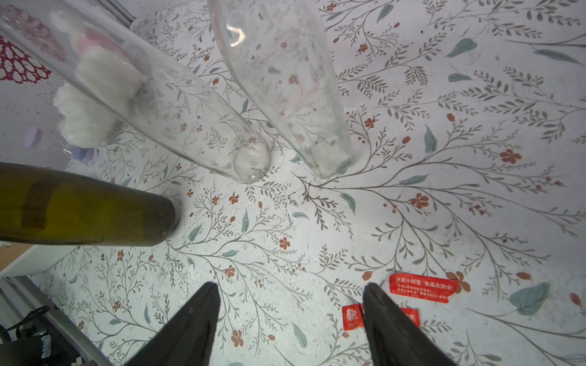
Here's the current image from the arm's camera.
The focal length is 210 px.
How wide does the full label at (423, 287) measure? Report lengths in metres. Answer in JSON. Answer: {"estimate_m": 0.021}
